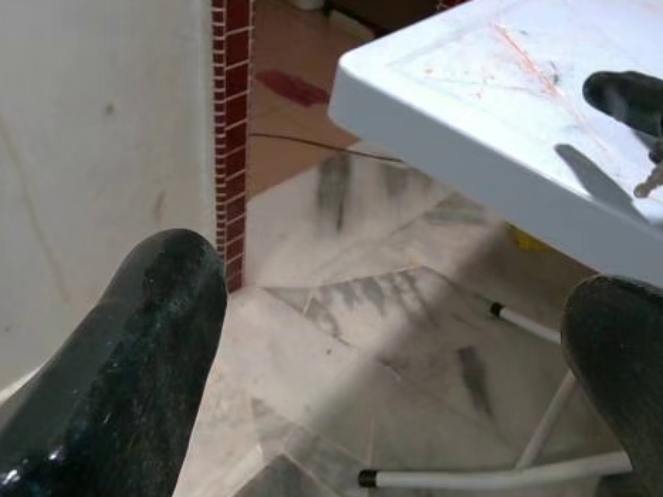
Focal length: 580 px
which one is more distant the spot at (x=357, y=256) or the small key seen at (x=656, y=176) the spot at (x=357, y=256)
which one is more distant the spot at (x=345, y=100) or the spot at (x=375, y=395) the spot at (x=375, y=395)
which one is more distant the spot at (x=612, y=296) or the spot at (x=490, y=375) the spot at (x=490, y=375)
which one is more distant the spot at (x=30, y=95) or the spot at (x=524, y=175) the spot at (x=30, y=95)
